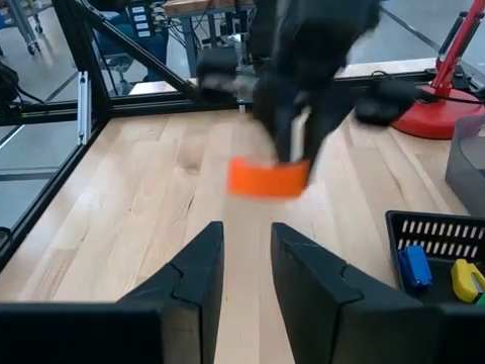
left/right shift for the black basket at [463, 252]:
0.241 m right
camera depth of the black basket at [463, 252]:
0.336 m
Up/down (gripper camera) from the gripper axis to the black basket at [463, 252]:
Down
